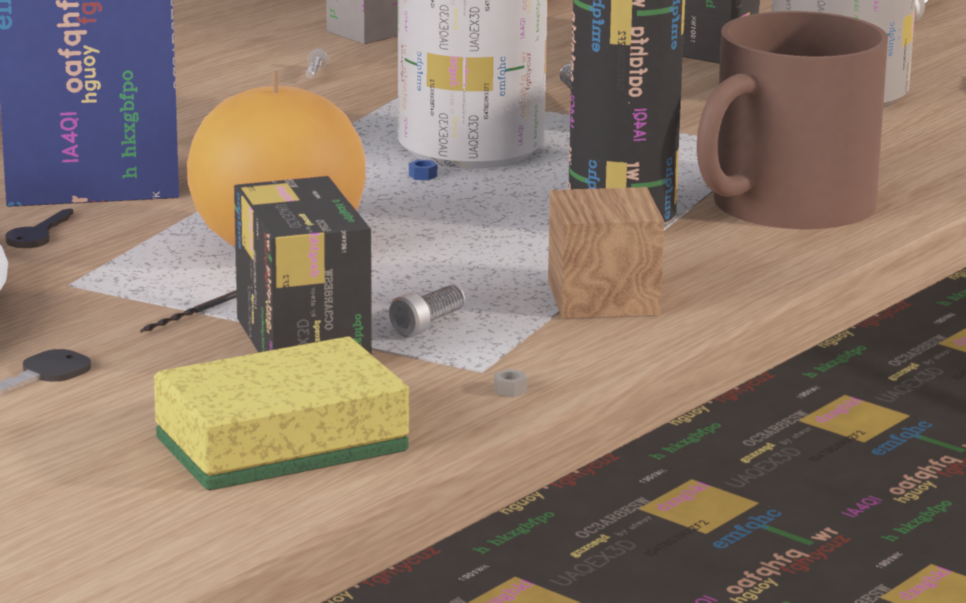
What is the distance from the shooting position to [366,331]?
1180 millimetres

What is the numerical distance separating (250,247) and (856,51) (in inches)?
14.19

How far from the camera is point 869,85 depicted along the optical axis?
4.393 feet

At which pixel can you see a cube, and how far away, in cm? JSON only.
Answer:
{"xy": [605, 252], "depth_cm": 123.2}

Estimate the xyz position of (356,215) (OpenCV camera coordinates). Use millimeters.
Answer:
(-54, -37, 1177)

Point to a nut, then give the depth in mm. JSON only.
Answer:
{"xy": [423, 169], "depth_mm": 1408}

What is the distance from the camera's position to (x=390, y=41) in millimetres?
1642

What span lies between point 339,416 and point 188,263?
233 millimetres

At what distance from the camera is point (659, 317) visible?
1.246 metres

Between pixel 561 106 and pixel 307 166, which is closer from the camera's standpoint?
pixel 307 166

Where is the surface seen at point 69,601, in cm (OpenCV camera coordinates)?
(-14.7, 10.7, 99.1)

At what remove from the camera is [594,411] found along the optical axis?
1161mm

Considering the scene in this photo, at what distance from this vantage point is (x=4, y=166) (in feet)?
4.467

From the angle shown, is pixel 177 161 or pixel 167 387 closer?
pixel 167 387

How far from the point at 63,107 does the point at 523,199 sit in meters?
0.231

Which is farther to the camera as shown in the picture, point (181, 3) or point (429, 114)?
point (181, 3)

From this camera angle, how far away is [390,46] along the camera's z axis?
163.2 centimetres

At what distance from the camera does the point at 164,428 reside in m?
1.108

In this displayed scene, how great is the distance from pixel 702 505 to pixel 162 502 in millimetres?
1538
